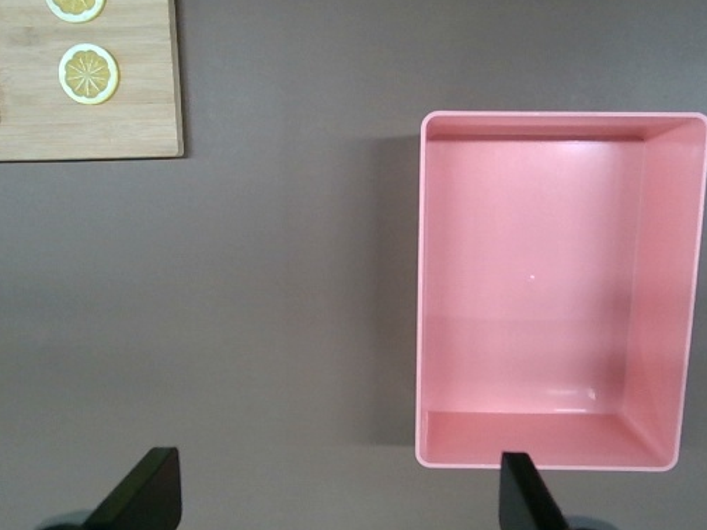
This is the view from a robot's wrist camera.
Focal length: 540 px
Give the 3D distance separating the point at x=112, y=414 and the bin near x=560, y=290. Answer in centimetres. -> I'd say 51.8 cm.
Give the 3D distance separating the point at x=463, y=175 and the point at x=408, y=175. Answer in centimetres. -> I'd say 5.7 cm.
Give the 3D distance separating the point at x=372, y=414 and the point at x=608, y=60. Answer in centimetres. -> I'd say 44.3 cm.
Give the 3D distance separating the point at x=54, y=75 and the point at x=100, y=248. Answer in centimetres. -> I'd say 18.1 cm.
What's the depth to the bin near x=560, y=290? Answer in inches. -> Roughly 22.4 in from the viewpoint.
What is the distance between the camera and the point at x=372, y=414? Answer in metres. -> That's 0.605 m.
